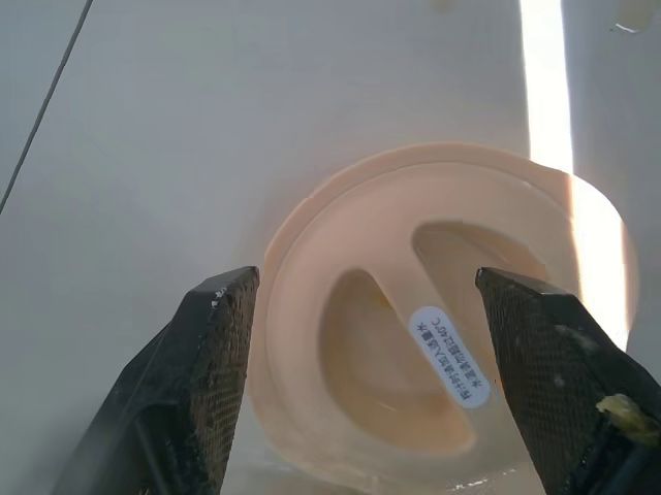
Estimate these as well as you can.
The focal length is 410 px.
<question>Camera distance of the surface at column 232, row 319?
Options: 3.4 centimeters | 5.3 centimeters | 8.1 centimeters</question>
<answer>8.1 centimeters</answer>
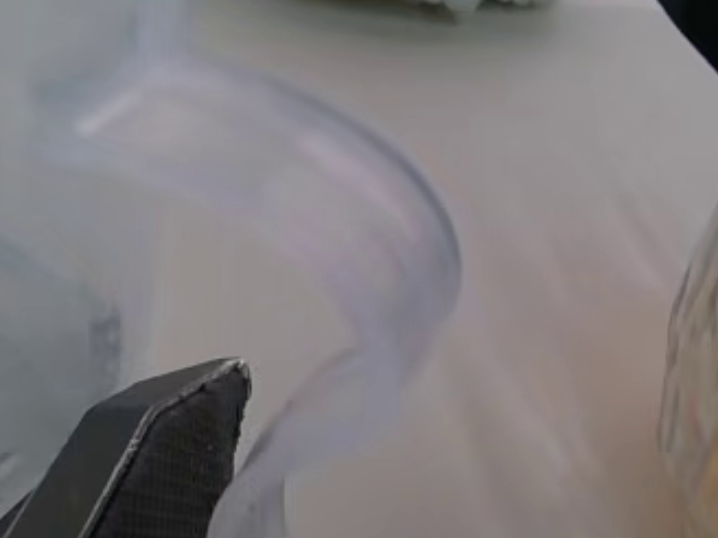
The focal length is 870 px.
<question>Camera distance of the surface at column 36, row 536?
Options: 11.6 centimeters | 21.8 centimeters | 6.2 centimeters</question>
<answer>6.2 centimeters</answer>
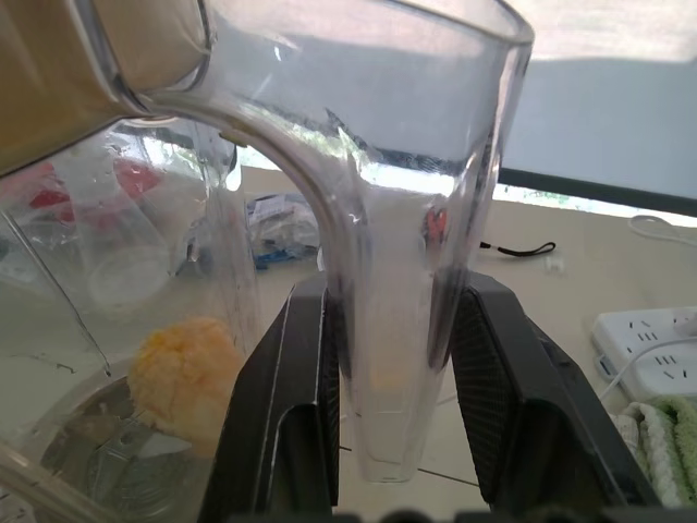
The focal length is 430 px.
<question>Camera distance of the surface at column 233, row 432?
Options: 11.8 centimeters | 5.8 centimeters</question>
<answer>5.8 centimeters</answer>
